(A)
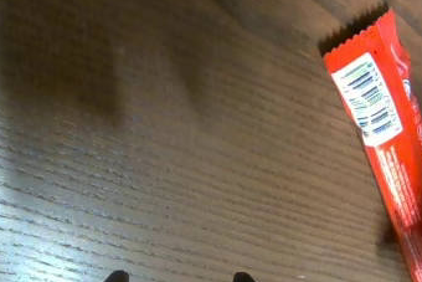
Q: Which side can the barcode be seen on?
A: right
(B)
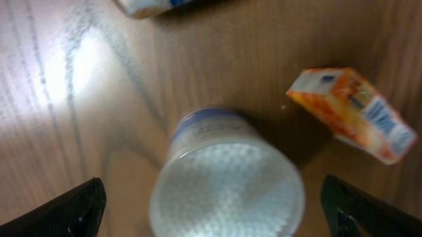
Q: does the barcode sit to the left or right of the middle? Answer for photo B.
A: right
